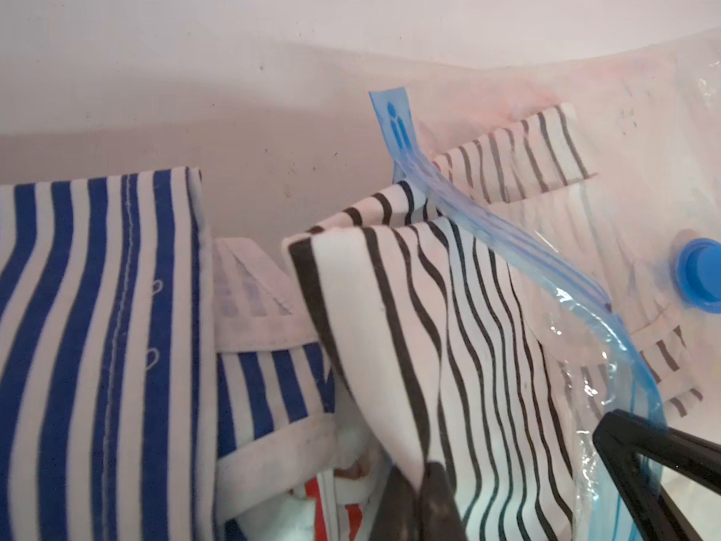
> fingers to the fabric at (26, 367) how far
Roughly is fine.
Approximately 10 centimeters.
